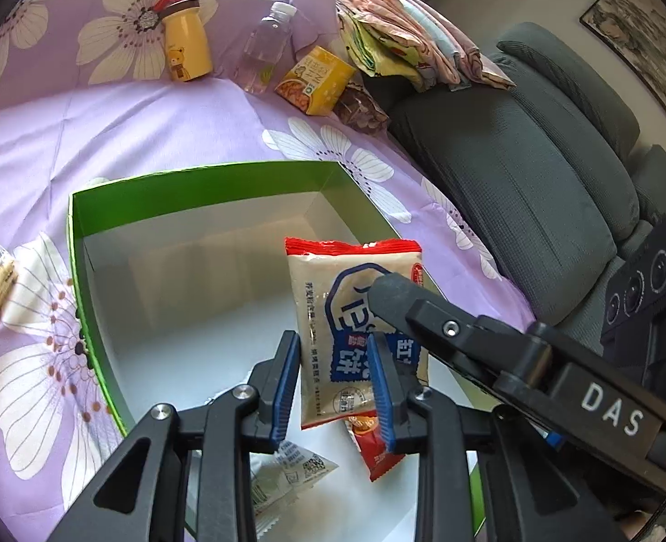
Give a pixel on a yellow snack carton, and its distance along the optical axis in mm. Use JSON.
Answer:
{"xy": [315, 82], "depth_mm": 381}

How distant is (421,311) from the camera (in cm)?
8.9

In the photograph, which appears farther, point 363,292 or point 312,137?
point 312,137

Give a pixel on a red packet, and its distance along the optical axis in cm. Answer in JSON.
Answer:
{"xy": [374, 450], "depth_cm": 14.6}

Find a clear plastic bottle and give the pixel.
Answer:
[267, 48]

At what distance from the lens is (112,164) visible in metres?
0.177

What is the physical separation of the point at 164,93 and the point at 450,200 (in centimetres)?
57.4

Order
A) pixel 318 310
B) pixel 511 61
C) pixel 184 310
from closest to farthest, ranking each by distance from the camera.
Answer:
pixel 318 310
pixel 184 310
pixel 511 61

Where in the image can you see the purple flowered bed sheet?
(111, 123)

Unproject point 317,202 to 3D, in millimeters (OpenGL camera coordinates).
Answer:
(-14, 62, -247)

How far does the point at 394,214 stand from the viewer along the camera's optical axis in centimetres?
38.7

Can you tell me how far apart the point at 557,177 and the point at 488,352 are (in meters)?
0.680

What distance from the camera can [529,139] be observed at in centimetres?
49.6

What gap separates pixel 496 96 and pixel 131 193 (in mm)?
773

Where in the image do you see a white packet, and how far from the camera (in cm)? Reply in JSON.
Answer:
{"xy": [288, 473], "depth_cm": 10.1}

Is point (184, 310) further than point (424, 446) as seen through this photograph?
Yes

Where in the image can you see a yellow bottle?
(186, 45)

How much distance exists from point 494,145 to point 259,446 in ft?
2.229

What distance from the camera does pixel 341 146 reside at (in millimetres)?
417

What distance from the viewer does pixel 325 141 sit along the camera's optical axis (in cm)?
40.0

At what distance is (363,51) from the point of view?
426 millimetres

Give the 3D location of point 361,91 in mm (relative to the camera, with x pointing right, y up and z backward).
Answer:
(55, 364, -479)

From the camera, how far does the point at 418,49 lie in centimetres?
41.7
